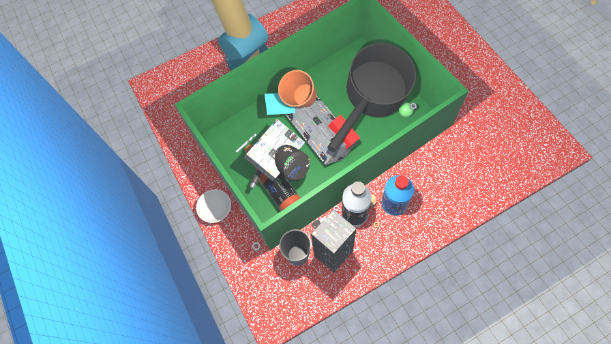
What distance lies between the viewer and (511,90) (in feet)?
4.405

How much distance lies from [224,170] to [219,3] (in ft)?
1.402

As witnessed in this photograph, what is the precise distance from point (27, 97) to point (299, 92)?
2.060ft

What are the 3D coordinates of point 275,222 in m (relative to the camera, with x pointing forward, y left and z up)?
(1.056, 0.066, -0.112)

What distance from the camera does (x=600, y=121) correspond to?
83.98 inches

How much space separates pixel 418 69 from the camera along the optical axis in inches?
50.19

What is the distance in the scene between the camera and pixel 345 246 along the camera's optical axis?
1.046 m

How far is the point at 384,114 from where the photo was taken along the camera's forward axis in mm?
1275

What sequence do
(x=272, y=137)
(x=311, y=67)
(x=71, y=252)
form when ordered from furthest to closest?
(x=311, y=67), (x=272, y=137), (x=71, y=252)

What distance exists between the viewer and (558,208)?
6.506 ft

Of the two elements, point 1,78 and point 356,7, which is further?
point 356,7

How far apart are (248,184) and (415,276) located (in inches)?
37.34

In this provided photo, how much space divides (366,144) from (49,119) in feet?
2.596

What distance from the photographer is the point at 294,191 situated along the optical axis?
120.0cm

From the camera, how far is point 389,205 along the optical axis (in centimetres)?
116.3

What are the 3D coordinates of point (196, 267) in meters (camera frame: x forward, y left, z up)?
(1.965, 0.448, -0.392)

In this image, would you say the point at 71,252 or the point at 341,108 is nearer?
the point at 71,252

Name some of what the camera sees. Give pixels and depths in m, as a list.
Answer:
- bottle [397,195]: 1.115 m
- bowl [213,206]: 1.246 m
- box [270,147]: 1.146 m
- pot [377,83]: 1.311 m
